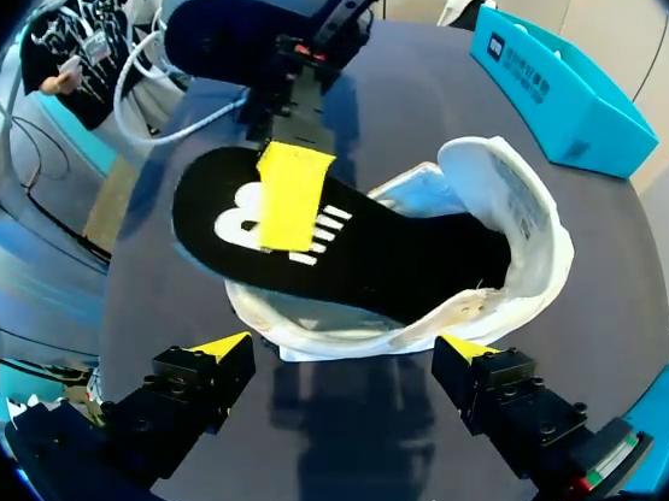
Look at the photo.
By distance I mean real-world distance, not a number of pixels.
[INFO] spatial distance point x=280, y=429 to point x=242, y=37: 11.0 inches
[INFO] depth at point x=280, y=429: 6.9 inches
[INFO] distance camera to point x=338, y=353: 4.8 inches
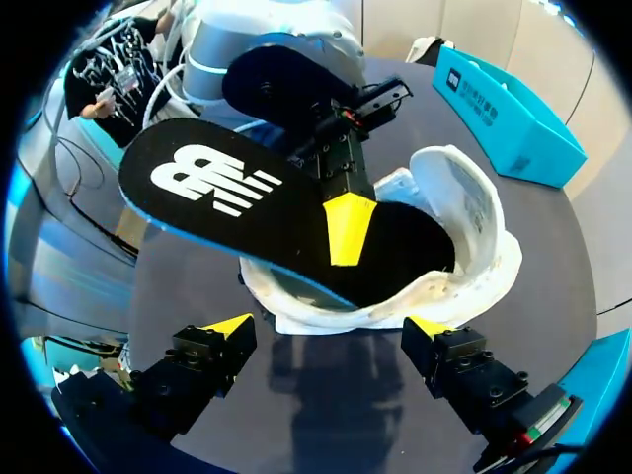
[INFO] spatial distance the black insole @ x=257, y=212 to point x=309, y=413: 8.0 inches
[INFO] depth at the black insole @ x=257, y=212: 3.3 inches
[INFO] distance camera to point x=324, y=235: 4.3 inches
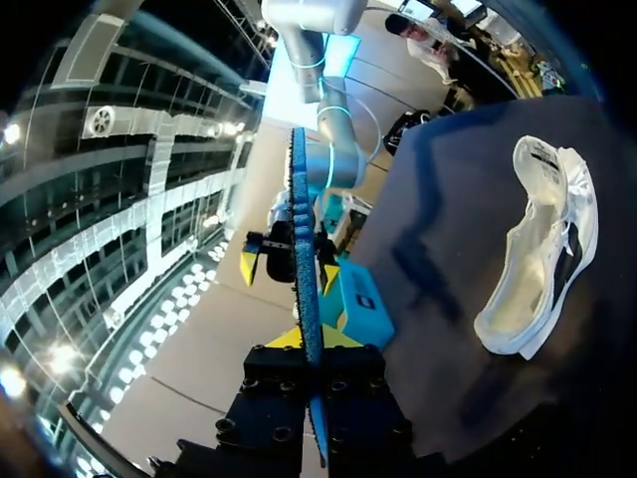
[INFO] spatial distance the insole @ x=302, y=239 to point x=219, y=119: 265.2 inches
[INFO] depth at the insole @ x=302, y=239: 3.0 inches
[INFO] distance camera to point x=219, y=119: 194.9 inches
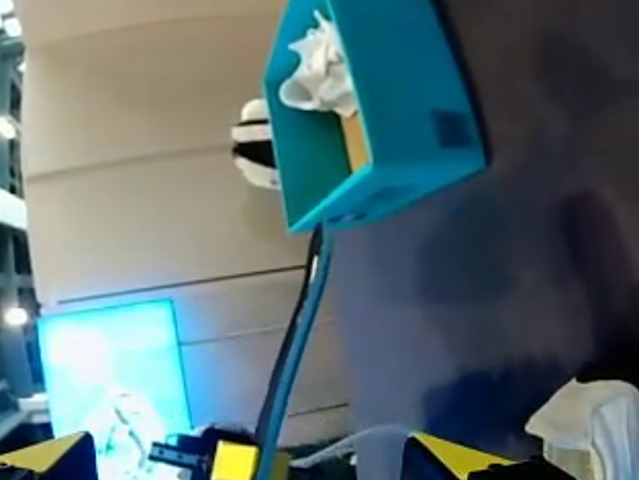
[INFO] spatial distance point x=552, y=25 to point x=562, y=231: 7.2 inches
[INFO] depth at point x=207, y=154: 80.7 inches
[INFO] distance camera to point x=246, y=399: 78.5 inches
